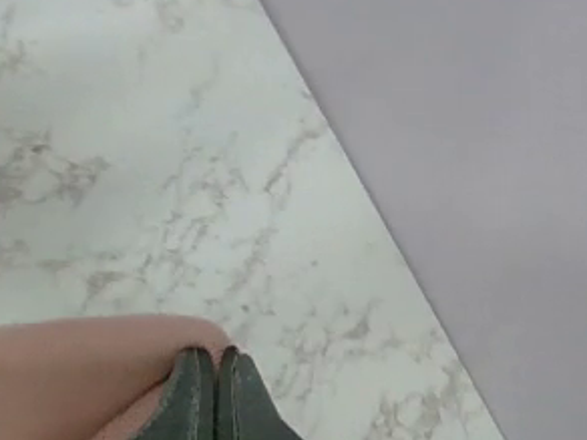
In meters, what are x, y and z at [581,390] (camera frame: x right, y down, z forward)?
(0.233, 0.139, 0.651)

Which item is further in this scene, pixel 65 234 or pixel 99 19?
pixel 99 19

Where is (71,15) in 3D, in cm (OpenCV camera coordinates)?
(-18.1, -16.6, 63.3)

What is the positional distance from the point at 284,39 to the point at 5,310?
367 millimetres

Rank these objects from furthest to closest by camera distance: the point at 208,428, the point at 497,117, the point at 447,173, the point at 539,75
the point at 447,173, the point at 497,117, the point at 539,75, the point at 208,428

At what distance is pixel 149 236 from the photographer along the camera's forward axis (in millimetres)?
610

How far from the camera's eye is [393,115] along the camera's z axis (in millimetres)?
687

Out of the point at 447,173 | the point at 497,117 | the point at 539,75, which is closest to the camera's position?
the point at 539,75

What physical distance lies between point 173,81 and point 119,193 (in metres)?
0.118

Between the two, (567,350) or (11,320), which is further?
(567,350)

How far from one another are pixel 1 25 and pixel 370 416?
437 millimetres

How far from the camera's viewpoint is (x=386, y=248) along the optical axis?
0.732 m

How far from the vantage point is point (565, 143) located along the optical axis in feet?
1.894

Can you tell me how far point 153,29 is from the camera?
672mm

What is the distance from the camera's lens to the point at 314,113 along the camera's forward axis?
2.414 ft

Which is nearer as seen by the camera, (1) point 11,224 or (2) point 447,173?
(1) point 11,224

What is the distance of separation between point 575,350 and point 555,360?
0.024 m

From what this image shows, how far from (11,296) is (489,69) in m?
0.385

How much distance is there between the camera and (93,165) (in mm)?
603

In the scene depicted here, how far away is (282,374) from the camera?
0.634 m

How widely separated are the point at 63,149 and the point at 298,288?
0.737 ft

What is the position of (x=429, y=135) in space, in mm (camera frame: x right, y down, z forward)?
(111, -69, 666)

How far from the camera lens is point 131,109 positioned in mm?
636
